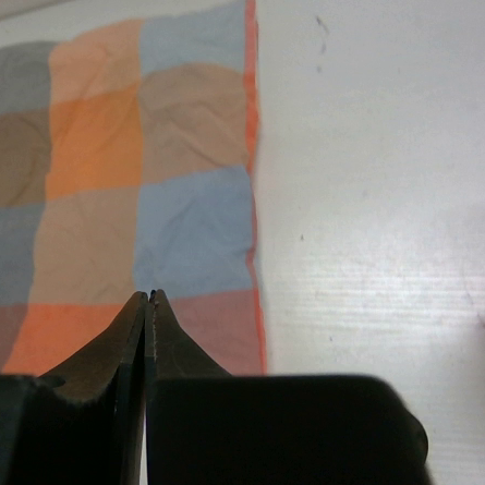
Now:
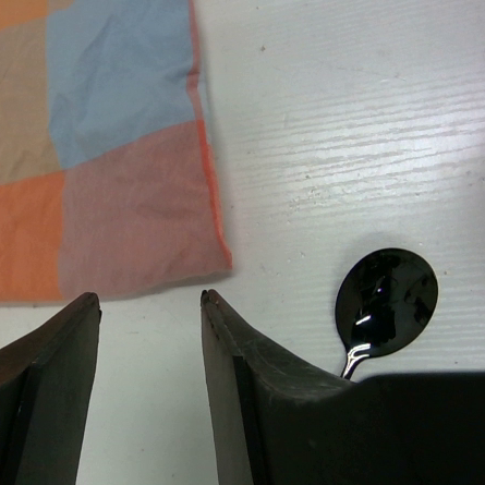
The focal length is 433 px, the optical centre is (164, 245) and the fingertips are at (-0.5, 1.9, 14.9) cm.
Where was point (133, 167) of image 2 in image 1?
[200, 314]
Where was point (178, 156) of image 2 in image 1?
[237, 313]
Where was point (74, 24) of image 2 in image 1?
[163, 198]
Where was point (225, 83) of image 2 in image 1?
[272, 258]
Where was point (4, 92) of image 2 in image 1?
[99, 235]
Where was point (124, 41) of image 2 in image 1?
[201, 219]
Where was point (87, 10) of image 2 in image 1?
[174, 190]
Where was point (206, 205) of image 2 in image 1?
[256, 354]
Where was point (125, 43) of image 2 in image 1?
[202, 220]
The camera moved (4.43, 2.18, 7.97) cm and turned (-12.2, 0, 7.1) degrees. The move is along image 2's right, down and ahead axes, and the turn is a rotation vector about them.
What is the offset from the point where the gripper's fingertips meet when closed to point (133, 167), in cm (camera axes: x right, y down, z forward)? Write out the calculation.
Match in image 1: (200, 314)
Lens distortion: small
With the camera's turn undone = (200, 314) rotated by (12.2, 0, -7.1) degrees = (202, 217)
Parallax in x = 202 - 133 = 69 px
Pixels from centre = 202 - 164 = 38 px
Depth = (focal length * move right - pixels from centre * move ahead) / parallax = (433 * 4.43 - 38 * 7.97) / 69 = (1918.19 - 302.86) / 69 = 1615.33 / 69 = 23.4 cm
Right of the camera = (x - centre x) * depth / focal length = (133 - 164) * 23.4 / 433 = -1.7 cm
Down from the camera = (y - centre y) * depth / focal length = (167 - 245) * 23.4 / 433 = -4.2 cm
From the fingertips = (right, down, depth) - fingertips = (-1.7, -4.2, 23.4) - (-0.5, 1.9, 14.9) = (-1.2, -6.1, 8.5) cm
If I closed now, would that point be between the fingertips? no
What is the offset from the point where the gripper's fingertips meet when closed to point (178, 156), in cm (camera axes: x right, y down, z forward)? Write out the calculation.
Match in image 1: (237, 313)
Lens distortion: small
With the camera's turn undone = (237, 313) rotated by (12.2, 0, -7.1) degrees = (238, 211)
Parallax in x = 238 - 178 = 60 px
Pixels from centre = 238 - 164 = 74 px
Depth = (focal length * move right - pixels from centre * move ahead) / parallax = (433 * 4.43 - 74 * 7.97) / 60 = (1918.19 - 589.78) / 60 = 1328.41 / 60 = 22.1 cm
Right of the camera = (x - centre x) * depth / focal length = (178 - 164) * 22.1 / 433 = 0.7 cm
Down from the camera = (y - centre y) * depth / focal length = (156 - 245) * 22.1 / 433 = -4.5 cm
From the fingertips = (right, down, depth) - fingertips = (0.7, -4.5, 22.1) - (-0.5, 1.9, 14.9) = (1.2, -6.4, 7.2) cm
If I closed now, would that point be between the fingertips? no
